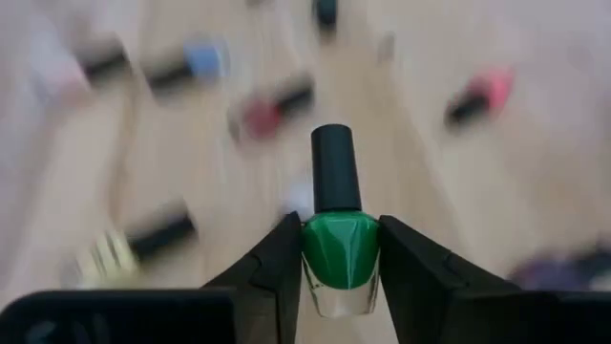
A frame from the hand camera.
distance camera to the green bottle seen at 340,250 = 9 cm
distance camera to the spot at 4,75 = 24 cm
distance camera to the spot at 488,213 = 18 cm
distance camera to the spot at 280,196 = 19 cm
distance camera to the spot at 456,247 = 17 cm
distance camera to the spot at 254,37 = 27 cm
